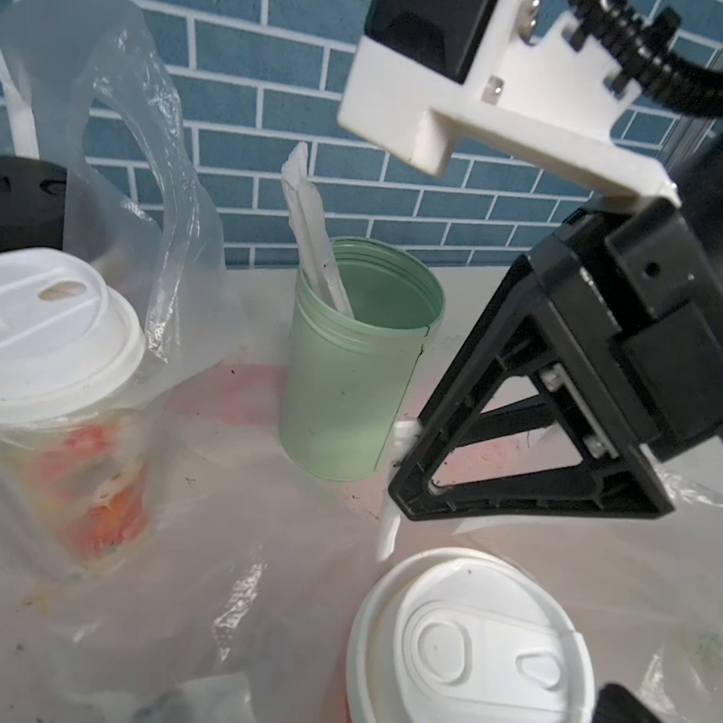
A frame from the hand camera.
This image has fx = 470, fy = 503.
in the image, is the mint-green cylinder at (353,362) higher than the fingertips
Yes.
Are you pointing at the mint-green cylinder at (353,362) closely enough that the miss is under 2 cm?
no
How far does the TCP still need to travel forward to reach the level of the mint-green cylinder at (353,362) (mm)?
243 mm forward.
